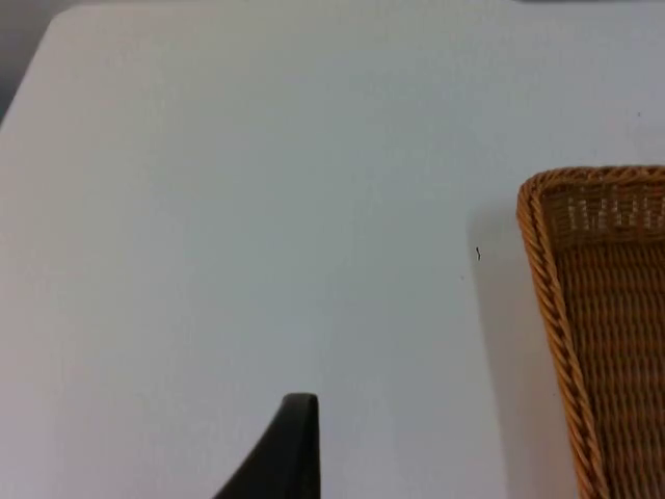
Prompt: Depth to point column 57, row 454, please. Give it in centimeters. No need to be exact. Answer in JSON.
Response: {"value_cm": 40}

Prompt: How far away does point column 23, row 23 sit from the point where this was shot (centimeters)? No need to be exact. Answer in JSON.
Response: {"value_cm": 73}

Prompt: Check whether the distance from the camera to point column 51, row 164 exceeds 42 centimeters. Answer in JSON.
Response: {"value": true}

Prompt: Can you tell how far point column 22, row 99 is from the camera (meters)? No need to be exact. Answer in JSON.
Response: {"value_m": 0.61}

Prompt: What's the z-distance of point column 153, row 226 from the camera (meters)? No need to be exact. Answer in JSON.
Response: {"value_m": 0.51}

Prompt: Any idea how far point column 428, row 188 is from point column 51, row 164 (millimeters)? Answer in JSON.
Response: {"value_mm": 325}

